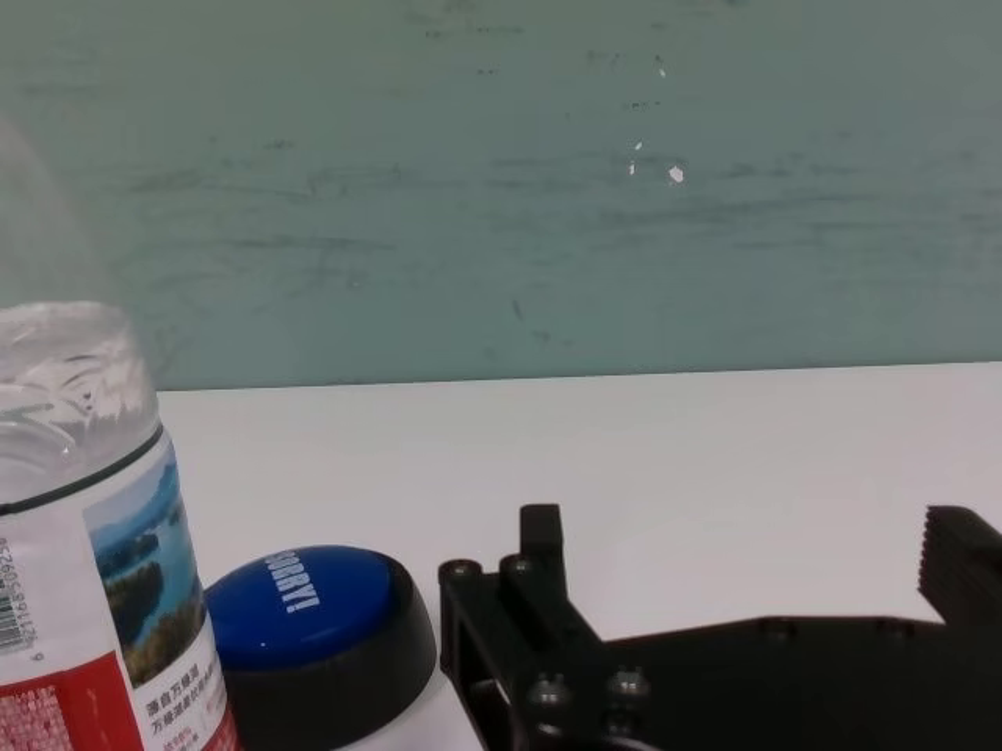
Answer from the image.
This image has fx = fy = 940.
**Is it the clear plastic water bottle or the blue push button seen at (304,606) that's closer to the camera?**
The clear plastic water bottle is closer to the camera.

